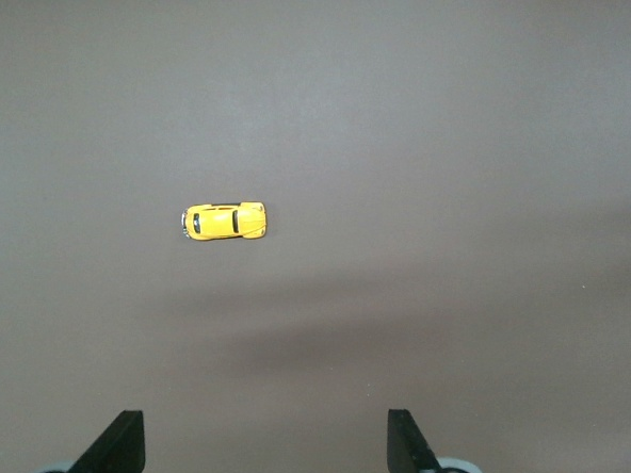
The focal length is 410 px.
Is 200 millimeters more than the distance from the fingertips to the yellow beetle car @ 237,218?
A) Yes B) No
B
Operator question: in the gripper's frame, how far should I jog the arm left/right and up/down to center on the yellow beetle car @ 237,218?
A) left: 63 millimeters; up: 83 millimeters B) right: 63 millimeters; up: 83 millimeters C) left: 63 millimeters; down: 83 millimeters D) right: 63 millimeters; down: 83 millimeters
A
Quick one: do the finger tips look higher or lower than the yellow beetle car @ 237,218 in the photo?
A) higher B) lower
B
